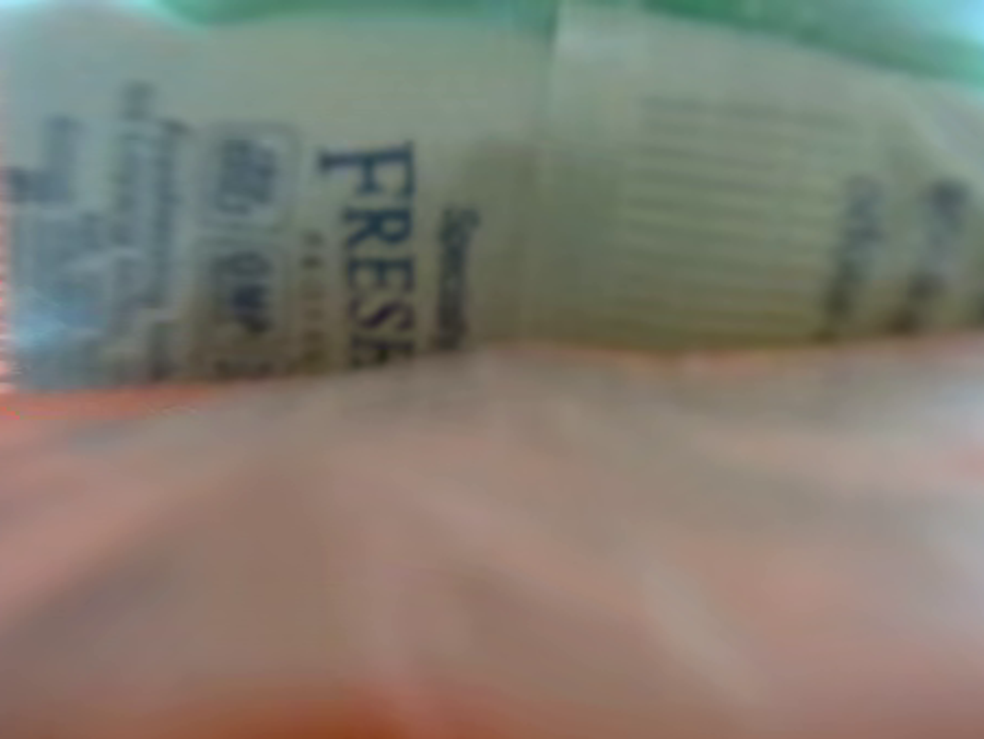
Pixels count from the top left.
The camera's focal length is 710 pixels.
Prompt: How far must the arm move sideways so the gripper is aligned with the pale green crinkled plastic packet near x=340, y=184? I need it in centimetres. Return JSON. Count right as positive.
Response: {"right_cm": -2.8}

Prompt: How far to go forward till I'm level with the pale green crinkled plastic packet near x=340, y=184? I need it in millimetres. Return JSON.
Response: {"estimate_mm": 67}

